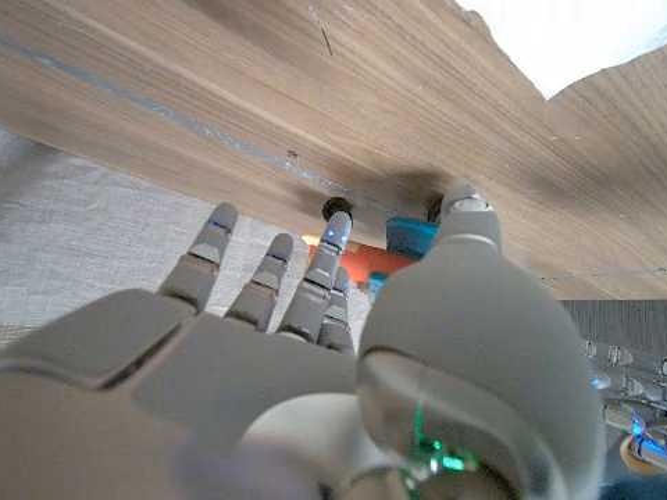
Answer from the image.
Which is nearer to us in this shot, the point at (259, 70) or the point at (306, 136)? The point at (259, 70) sits closer.
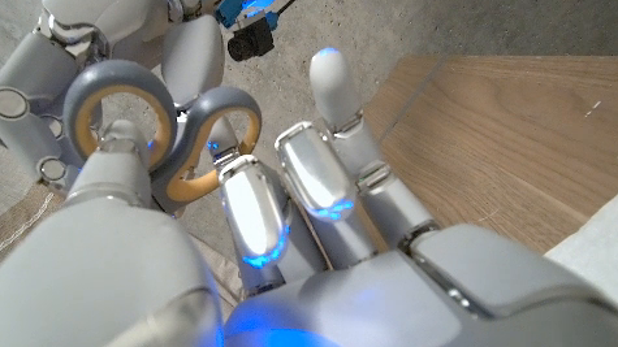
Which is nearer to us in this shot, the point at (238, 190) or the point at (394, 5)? The point at (238, 190) sits closer.
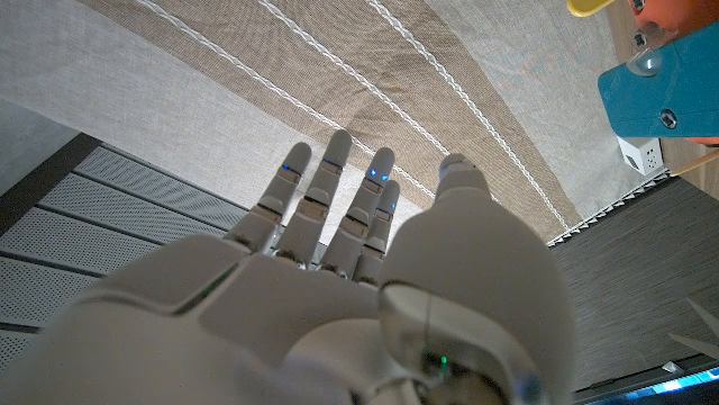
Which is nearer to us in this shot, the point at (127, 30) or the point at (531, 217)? The point at (127, 30) sits closer.
